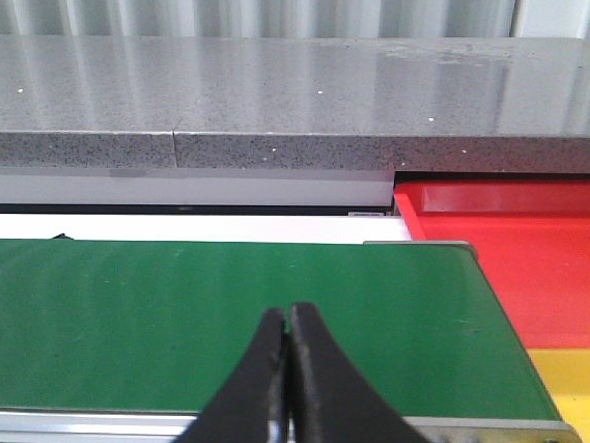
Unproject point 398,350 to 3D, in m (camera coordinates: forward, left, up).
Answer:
(0.272, -0.054, -0.067)

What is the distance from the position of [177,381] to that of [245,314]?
5.8 centimetres

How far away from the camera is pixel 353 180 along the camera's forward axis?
0.532m

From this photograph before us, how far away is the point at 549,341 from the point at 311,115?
0.324 m

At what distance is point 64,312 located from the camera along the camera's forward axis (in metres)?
0.296

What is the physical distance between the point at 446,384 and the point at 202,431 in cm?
20.8

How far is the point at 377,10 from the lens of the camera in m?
0.956

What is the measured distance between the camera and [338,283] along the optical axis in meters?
0.323

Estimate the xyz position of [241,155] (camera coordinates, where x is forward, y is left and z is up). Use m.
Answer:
(0.508, 0.054, 0.066)

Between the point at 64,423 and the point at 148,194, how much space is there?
335mm

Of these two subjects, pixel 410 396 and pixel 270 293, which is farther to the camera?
pixel 270 293

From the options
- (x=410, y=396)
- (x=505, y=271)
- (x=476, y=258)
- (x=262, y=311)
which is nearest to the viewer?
(x=410, y=396)

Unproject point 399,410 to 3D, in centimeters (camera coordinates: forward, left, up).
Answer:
(23.8, -4.8, -8.6)

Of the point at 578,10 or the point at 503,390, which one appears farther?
the point at 578,10

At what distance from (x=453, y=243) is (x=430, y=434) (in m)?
0.165

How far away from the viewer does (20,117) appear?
0.536m

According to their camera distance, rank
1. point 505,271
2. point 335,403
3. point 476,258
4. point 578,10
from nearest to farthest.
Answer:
1. point 335,403
2. point 476,258
3. point 505,271
4. point 578,10

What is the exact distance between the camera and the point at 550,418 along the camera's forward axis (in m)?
0.236

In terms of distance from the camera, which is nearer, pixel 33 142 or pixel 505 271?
pixel 505 271

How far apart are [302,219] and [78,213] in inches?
9.66

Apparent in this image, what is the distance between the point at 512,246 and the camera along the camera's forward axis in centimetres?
49.2

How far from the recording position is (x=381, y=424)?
0.228 feet

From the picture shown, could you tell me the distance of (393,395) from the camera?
24.5 centimetres
